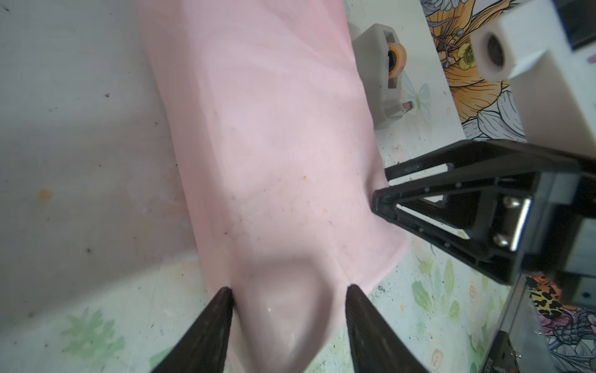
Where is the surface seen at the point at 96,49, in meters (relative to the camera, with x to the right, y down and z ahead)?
(-0.139, -0.087, 0.150)

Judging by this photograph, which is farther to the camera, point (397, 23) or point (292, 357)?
point (397, 23)

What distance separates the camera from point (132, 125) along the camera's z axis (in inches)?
5.99

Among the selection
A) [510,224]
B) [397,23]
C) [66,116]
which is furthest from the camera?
[397,23]

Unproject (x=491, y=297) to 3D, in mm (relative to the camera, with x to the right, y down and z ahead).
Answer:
(383, 210, 398)

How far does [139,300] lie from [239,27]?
0.538ft

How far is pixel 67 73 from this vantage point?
0.456ft

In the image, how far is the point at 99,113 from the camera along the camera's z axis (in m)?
0.144

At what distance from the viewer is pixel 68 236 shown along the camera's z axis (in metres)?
0.126

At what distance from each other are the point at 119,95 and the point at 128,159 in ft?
0.147

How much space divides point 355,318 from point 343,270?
1.23 inches

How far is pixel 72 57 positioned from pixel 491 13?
714mm

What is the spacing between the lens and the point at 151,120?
0.159m

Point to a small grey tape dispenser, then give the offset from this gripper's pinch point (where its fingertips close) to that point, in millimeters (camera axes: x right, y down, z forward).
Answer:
[383, 73], offset (120, -177, 174)

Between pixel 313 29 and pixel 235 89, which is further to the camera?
pixel 313 29

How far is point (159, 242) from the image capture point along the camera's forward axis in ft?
0.485

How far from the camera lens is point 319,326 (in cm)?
10.3

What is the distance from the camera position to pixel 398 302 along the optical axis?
26.3 centimetres
